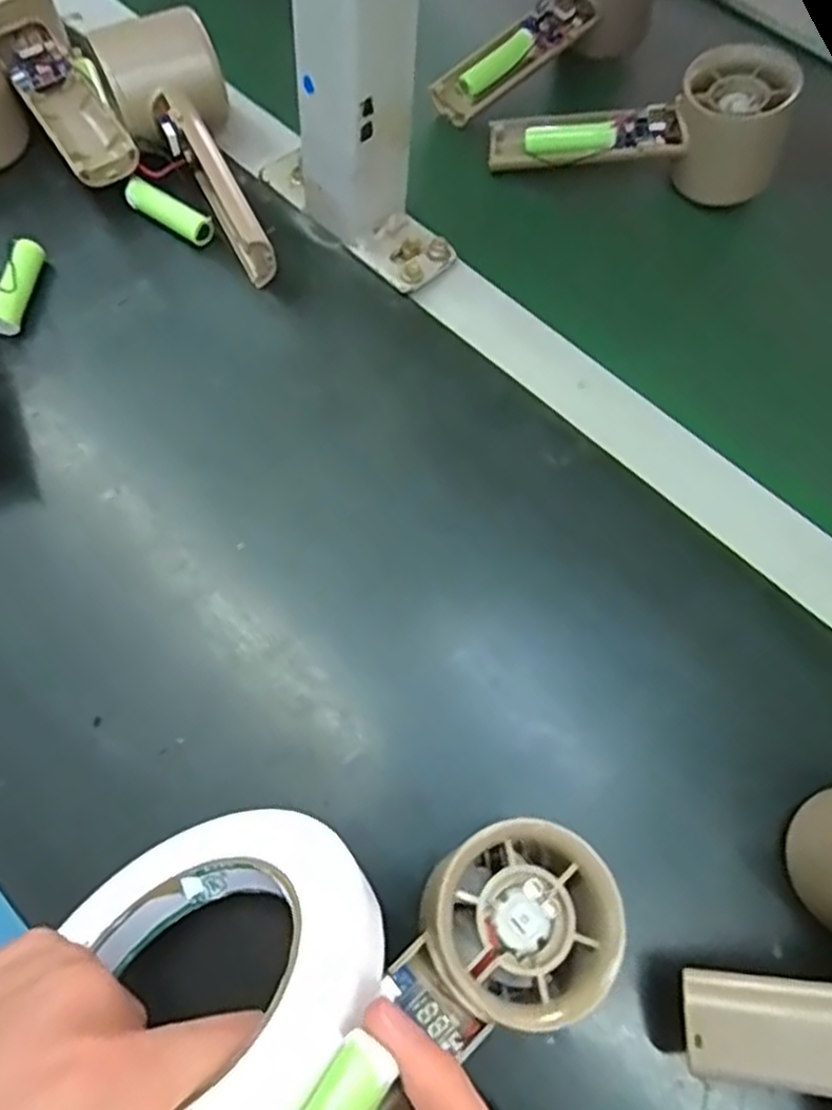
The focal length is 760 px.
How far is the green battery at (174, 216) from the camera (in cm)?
39.4
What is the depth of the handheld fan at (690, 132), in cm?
41.8
